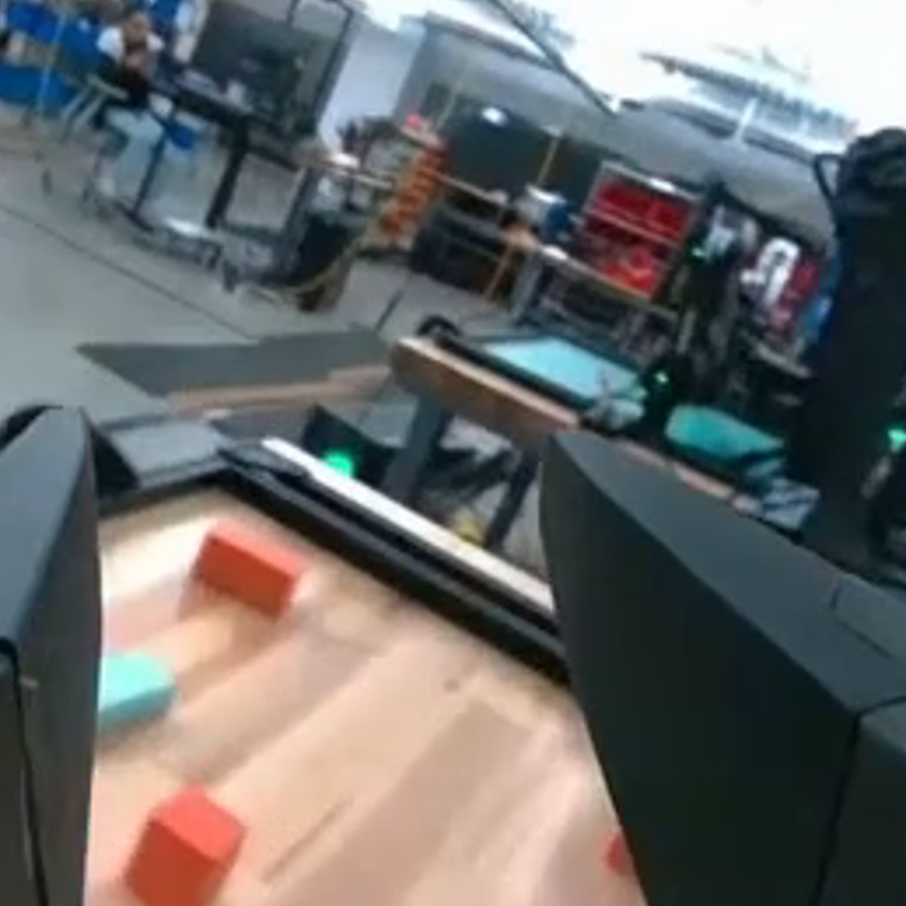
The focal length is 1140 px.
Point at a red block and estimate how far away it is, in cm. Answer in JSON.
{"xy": [243, 564], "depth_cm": 69.2}
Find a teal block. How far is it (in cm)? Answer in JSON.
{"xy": [134, 676], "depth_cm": 52.5}
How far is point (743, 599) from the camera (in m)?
0.07
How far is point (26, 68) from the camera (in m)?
5.33
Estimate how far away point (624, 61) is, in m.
5.06
